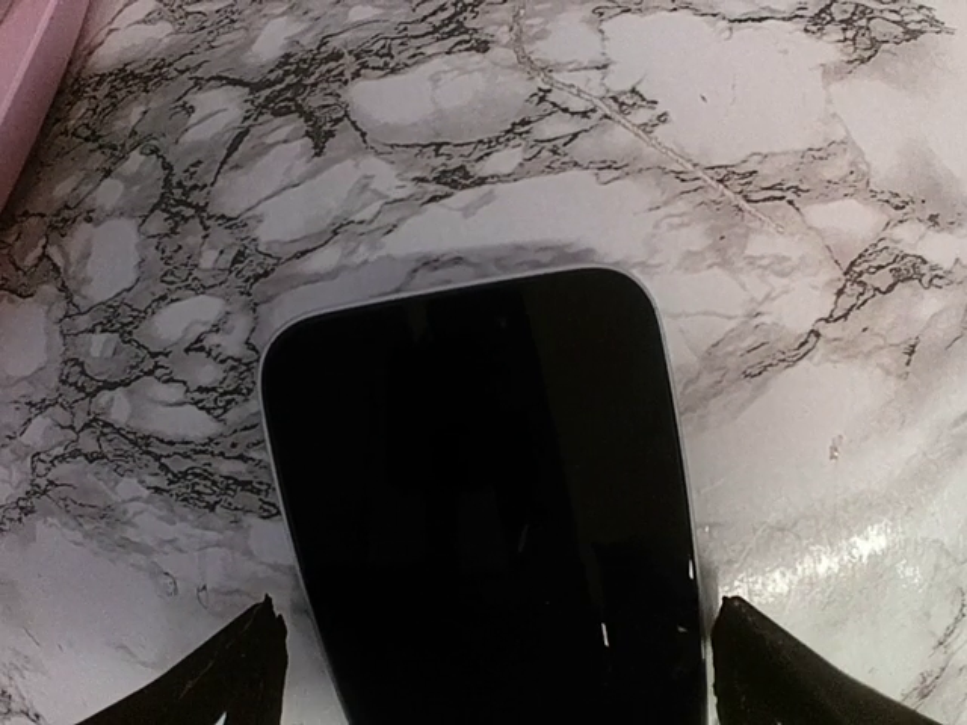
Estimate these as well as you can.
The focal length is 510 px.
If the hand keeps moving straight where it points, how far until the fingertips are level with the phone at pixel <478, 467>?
Approx. 16 millimeters.
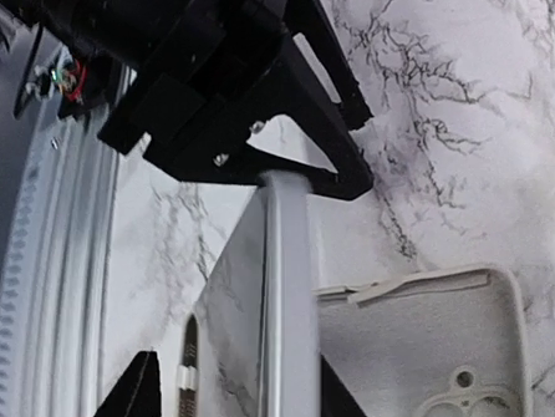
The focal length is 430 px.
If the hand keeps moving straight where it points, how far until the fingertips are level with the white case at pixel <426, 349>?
Approx. 34 millimeters.
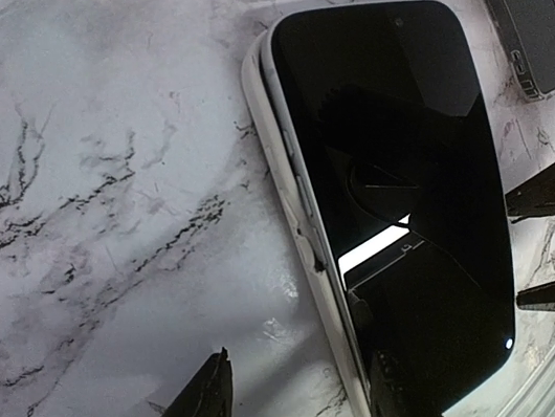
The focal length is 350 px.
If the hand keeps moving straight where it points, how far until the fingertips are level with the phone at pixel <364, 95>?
Approx. 31 millimeters.
